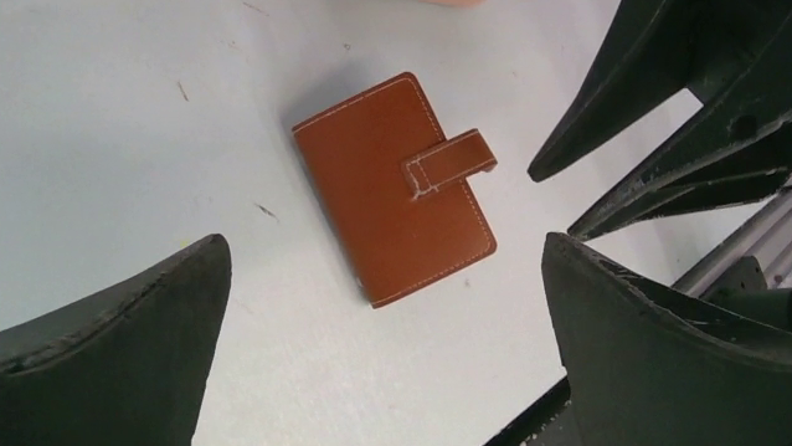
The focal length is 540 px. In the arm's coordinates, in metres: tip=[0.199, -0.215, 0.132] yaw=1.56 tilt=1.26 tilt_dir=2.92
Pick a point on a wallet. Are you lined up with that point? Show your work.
Wallet: at (390, 172)
Where the gripper would land, going straight down: (237, 293)
Error right in the picture: about 0.062 m
Error up in the picture: about 0.062 m
Picture right, in the arm's axes = (cos(yaw), sin(yaw)) = (cos(1.56), sin(1.56)) = (0.011, 1.000)
Picture up, in the arm's axes = (-sin(yaw), cos(yaw)) = (-1.000, 0.011)
Move = error right * picture right + error up * picture up = 0.062 * (0.011, 1.000) + 0.062 * (-1.000, 0.011) = (-0.061, 0.063) m
New position = tip + move = (0.199, -0.215) + (-0.061, 0.063) = (0.138, -0.152) m
Length of the move = sqrt((-0.061)^2 + 0.063^2) = 0.088 m
Lined up (within 0.02 m)? 0.088 >= 0.02, so no
